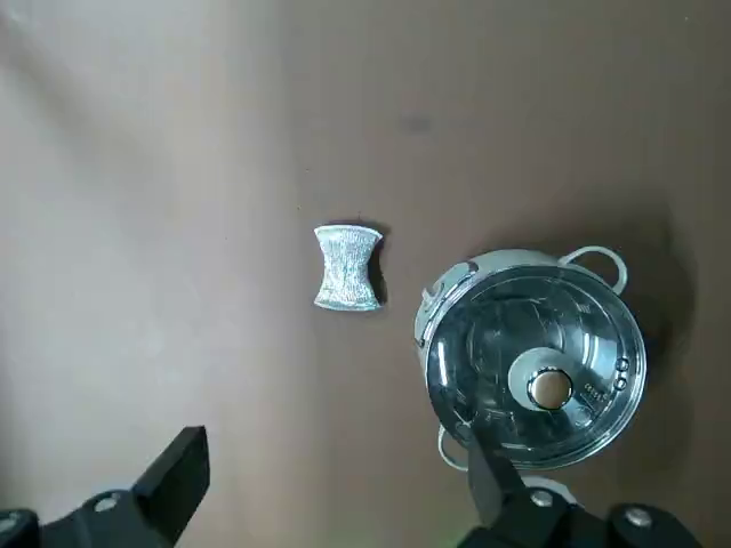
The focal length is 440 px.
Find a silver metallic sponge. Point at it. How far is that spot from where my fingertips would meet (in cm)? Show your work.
Where the fingertips would meet: at (342, 430), depth: about 15.6 cm
Silver metallic sponge: at (346, 244), depth: about 60.7 cm
Ahead = object depth - fingertip depth = 60.7 - 15.6 = 45.1 cm
Right of the fingertips: about -1.9 cm
Down from the fingertips: about -9.7 cm
Straight-line distance = sqrt(ahead^2 + right^2 + down^2) = sqrt(45.1^2 + (-1.9)^2 + (-9.7)^2) = 46.2 cm
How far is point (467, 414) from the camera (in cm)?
56.2
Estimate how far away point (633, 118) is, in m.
0.565
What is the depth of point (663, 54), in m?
0.551
